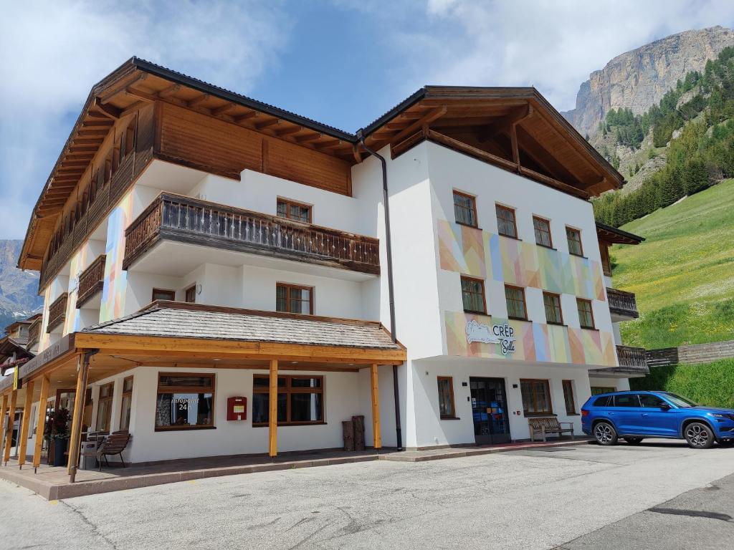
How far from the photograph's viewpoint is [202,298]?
15.8m

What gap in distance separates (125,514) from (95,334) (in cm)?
451

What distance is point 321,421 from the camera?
55.3 ft

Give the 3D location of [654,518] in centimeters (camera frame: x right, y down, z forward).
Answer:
(322, 273, 616)

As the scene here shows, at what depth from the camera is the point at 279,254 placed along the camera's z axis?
15859 millimetres

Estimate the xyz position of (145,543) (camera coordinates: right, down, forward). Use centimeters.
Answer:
(-238, 289, 592)

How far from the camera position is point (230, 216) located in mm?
15211

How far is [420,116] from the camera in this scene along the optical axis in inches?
693

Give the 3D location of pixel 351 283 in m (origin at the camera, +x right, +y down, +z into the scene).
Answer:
(-0.52, 0.28, 18.69)

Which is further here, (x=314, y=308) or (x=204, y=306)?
(x=314, y=308)

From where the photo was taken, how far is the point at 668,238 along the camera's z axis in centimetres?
5956

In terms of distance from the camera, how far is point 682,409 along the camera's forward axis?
1455cm

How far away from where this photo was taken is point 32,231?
2958 cm

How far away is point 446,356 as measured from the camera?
52.4 ft

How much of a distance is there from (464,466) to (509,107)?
13419 millimetres

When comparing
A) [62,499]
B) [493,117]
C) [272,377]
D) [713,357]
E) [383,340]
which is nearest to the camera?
[62,499]

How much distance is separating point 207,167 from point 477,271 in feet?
29.2

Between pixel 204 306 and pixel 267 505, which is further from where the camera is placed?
pixel 204 306

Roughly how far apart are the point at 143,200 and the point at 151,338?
7.00 m

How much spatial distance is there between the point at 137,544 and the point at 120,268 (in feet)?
42.3

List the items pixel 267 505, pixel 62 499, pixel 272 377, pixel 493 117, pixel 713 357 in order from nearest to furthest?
pixel 267 505, pixel 62 499, pixel 272 377, pixel 493 117, pixel 713 357

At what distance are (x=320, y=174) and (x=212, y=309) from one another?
22.9 ft
